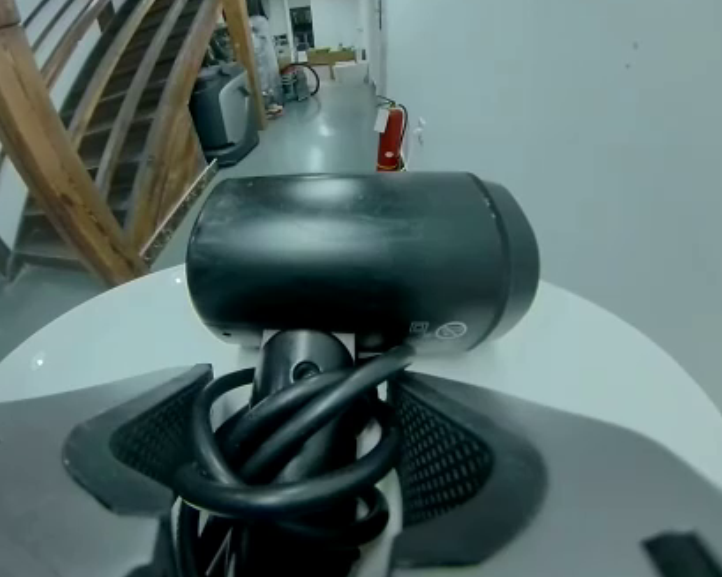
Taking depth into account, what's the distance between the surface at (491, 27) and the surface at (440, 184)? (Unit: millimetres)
679 millimetres

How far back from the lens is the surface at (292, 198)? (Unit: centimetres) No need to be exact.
9 centimetres

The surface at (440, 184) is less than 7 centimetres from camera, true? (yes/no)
no

